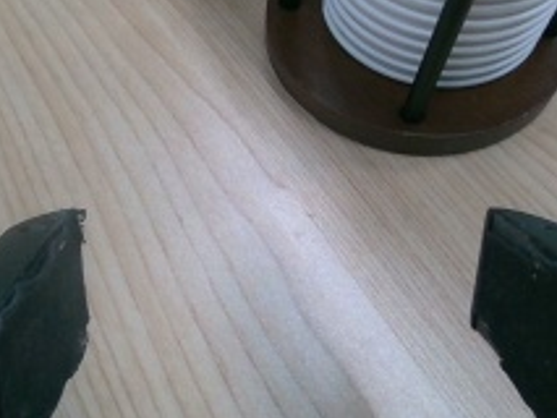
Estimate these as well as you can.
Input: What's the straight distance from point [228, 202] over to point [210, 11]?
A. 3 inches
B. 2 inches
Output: A. 3 inches
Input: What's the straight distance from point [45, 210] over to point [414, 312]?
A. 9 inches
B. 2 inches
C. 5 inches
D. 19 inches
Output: C. 5 inches
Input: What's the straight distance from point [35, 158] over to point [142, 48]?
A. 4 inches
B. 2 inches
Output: B. 2 inches
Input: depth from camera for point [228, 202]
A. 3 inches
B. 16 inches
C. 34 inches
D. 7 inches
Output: D. 7 inches
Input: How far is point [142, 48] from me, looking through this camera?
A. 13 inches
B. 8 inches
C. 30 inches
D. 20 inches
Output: B. 8 inches
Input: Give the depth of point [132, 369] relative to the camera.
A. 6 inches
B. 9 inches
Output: A. 6 inches
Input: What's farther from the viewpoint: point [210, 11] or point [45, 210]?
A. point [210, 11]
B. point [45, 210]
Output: A. point [210, 11]
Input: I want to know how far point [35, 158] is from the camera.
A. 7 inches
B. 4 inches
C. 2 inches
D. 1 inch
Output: A. 7 inches
